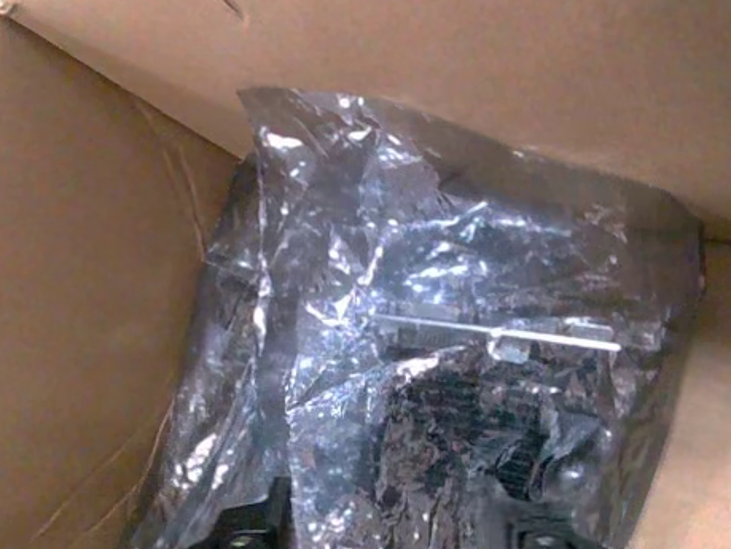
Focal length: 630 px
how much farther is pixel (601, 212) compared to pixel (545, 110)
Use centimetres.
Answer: Estimated 3.4 cm.
